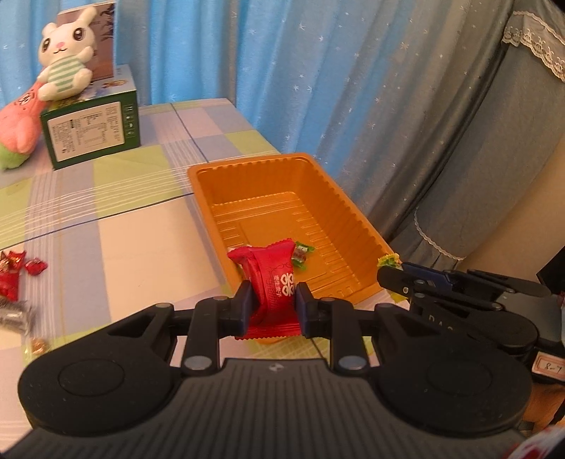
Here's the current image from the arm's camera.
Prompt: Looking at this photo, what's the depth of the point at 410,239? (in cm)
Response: 121.5 cm

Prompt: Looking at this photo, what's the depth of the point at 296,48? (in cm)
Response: 70.3 cm

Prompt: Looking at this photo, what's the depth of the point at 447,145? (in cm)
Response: 102.6 cm

